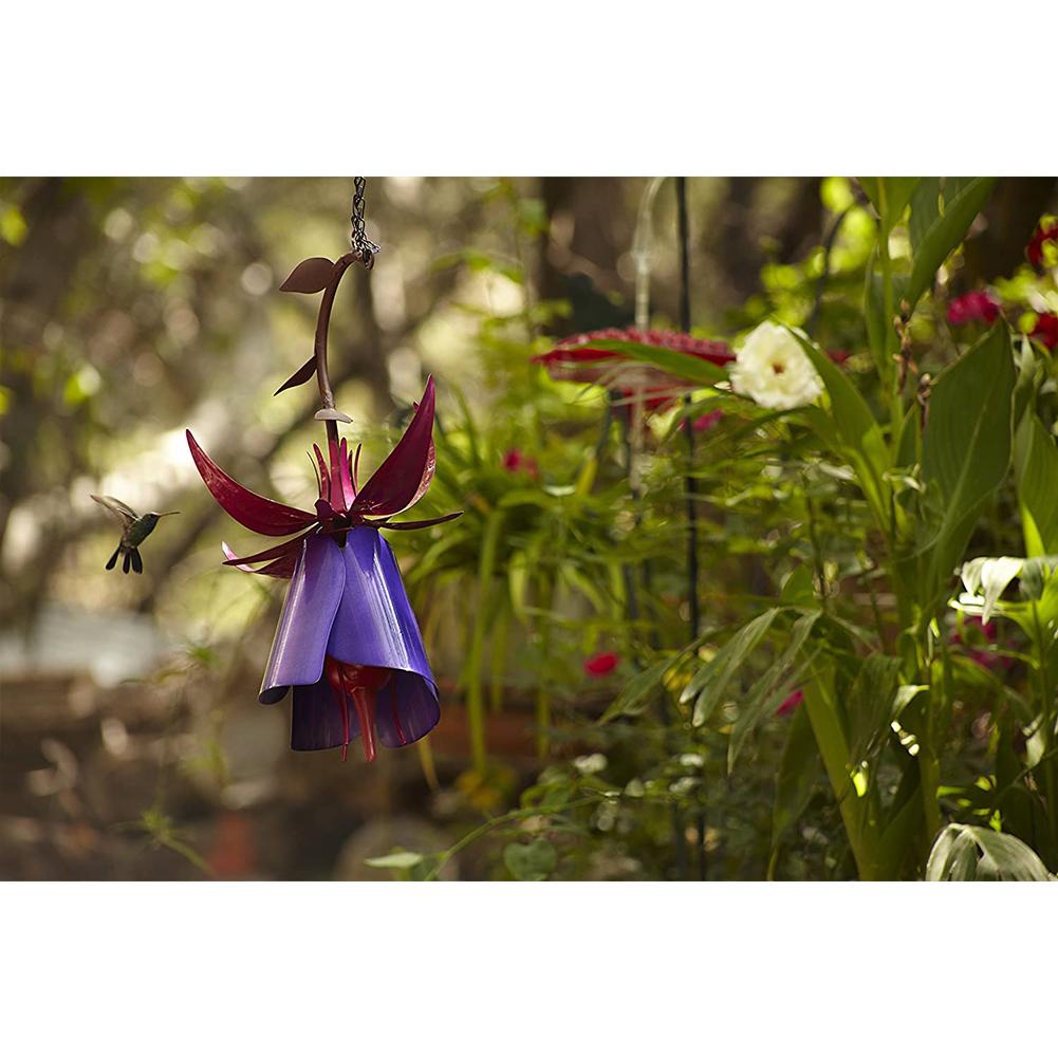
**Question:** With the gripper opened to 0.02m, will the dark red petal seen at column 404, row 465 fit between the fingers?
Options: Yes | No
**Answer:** No

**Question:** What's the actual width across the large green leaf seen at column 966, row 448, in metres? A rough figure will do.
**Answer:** 0.1m

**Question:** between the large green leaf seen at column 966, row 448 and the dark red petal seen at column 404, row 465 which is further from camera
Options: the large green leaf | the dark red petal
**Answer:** the large green leaf

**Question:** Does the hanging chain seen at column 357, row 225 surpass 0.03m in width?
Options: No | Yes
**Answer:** No

